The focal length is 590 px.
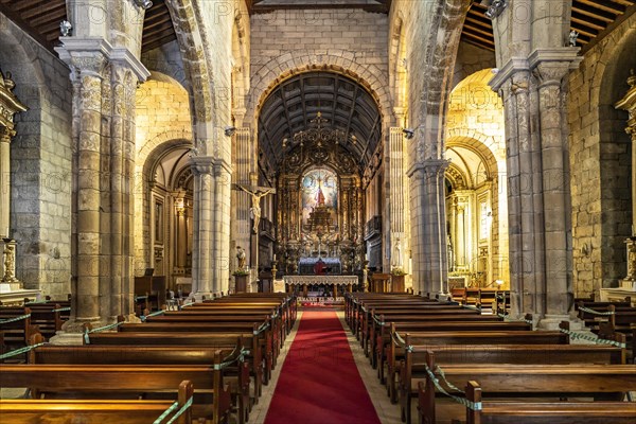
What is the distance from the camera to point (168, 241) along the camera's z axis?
74.8 ft

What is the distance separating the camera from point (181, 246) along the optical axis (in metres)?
24.6

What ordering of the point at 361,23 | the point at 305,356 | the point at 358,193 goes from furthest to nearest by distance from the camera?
1. the point at 358,193
2. the point at 361,23
3. the point at 305,356

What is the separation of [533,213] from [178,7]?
26.4ft

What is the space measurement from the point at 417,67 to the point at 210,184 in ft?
19.7

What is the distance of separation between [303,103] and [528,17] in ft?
65.4

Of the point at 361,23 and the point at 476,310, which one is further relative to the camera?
the point at 361,23

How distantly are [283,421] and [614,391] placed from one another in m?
2.79

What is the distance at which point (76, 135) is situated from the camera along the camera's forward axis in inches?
276

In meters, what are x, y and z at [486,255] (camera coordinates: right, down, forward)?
(6.36, 1.67, 22.17)

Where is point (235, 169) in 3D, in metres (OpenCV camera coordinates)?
(-2.81, -1.47, 20.03)

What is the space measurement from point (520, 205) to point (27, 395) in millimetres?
6179

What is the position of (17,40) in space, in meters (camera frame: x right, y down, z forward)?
(-6.06, -3.45, 11.80)

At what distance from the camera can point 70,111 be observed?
13805 mm

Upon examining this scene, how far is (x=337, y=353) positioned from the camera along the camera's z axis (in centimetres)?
918

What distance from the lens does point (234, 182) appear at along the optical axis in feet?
64.4

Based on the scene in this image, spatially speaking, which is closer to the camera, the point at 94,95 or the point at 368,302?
the point at 94,95

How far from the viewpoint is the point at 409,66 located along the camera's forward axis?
1620 centimetres

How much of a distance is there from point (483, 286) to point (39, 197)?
1521 centimetres

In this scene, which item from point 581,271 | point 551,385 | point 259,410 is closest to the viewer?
point 551,385

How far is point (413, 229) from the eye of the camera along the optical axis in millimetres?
15336

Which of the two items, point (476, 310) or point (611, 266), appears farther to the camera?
point (611, 266)

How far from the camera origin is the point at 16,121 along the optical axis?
40.8 feet
